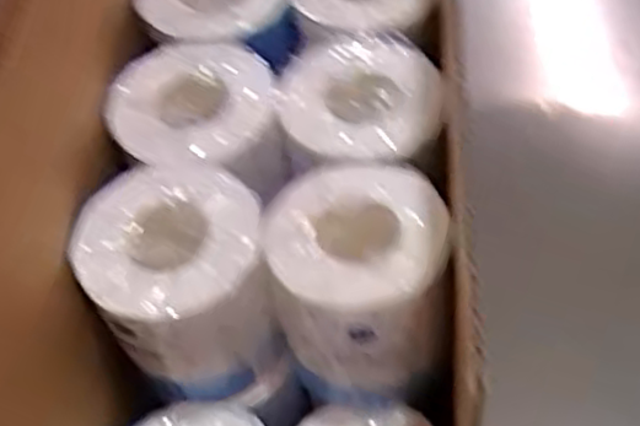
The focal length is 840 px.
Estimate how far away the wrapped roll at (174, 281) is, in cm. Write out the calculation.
Endpoints: (174, 164), (174, 398)
True size: about 13.4 cm
Size in pixels = 398 - 164 = 234 px
Distance = focal length * true size / size in pixels = 840 * 13.4 / 234 = 48.1 cm
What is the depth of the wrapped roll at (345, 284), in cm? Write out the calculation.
Endpoints: (356, 163), (356, 406)
True size: about 13.6 cm
Size in pixels = 406 - 163 = 243 px
Distance = focal length * true size / size in pixels = 840 * 13.6 / 243 = 47.0 cm
